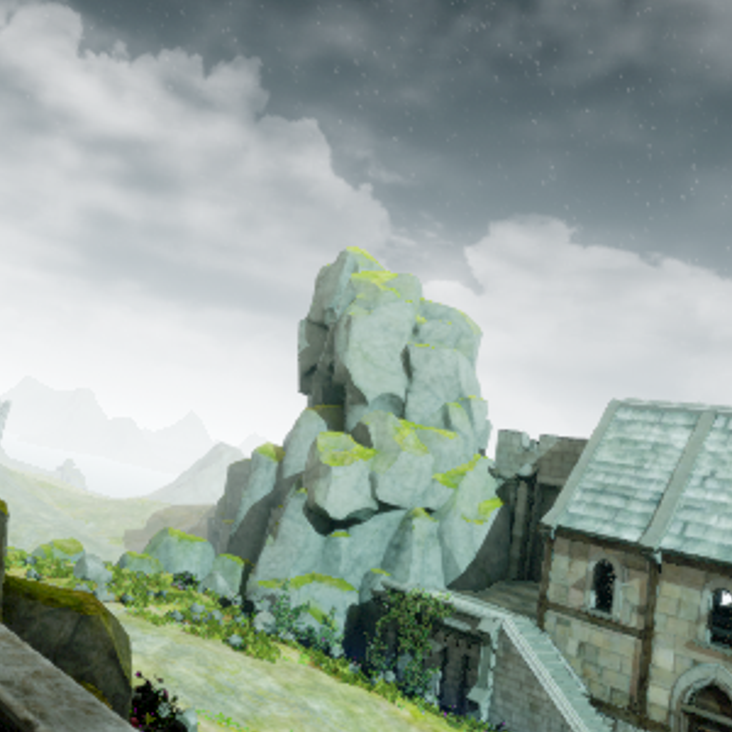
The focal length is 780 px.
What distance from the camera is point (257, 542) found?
43545 mm

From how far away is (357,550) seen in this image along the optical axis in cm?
3822

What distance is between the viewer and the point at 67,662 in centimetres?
1411

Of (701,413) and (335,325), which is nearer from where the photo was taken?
(701,413)

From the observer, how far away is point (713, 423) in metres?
35.0

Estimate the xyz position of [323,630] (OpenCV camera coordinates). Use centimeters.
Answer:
(-227, 1156, 3579)

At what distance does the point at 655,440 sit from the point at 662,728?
10744 millimetres

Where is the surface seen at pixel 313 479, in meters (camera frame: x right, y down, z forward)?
(-2.85, 5.35, 37.95)

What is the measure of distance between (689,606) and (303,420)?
20.3 m

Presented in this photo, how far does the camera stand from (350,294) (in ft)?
151

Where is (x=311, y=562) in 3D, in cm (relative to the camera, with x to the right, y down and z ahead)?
(-295, 913, 3770)

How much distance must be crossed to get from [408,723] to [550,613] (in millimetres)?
8229

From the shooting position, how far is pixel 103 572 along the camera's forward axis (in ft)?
107

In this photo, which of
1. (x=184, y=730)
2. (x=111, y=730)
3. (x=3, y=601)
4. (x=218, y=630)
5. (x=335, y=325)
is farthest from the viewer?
(x=335, y=325)

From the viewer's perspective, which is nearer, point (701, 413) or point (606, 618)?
point (606, 618)

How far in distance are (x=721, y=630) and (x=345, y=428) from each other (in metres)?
18.5

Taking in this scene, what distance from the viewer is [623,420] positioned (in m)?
37.0

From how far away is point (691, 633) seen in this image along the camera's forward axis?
100.0 feet

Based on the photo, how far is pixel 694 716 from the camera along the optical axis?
29.9 meters

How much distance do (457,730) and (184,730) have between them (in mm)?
14729

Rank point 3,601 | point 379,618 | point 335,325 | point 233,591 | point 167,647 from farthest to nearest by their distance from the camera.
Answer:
point 335,325, point 379,618, point 233,591, point 167,647, point 3,601

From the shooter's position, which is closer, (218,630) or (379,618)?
(218,630)

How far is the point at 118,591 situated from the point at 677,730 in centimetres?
2028
